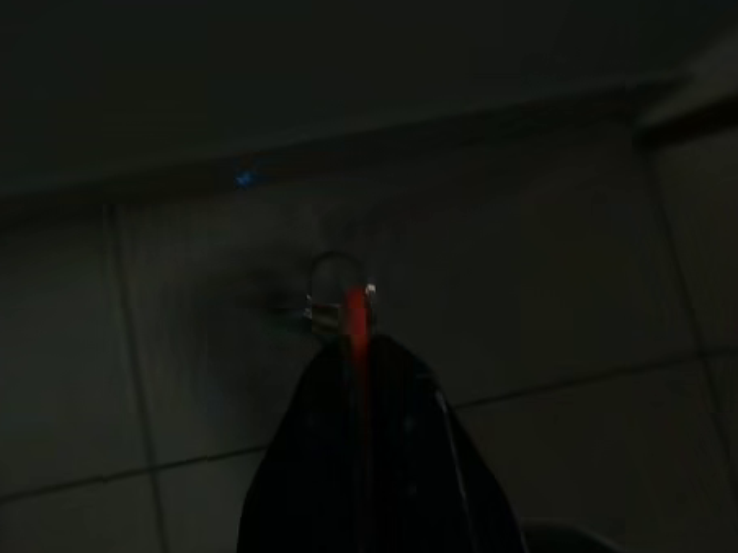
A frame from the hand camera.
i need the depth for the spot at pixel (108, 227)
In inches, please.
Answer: 23.4 in.
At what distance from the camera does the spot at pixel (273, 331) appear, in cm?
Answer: 60.8 cm.
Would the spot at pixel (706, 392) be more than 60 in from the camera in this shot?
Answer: Nope.
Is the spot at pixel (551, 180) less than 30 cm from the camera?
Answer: Nope.
